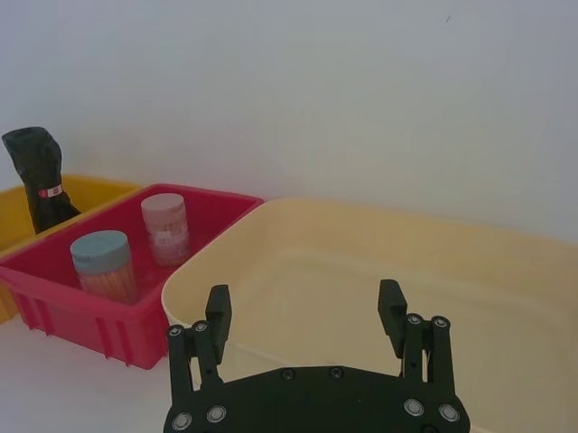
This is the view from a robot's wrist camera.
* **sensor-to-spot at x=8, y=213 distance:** 48.7 cm.
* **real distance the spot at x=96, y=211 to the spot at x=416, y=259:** 38.9 cm.
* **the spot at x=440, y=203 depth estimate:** 40.9 cm.
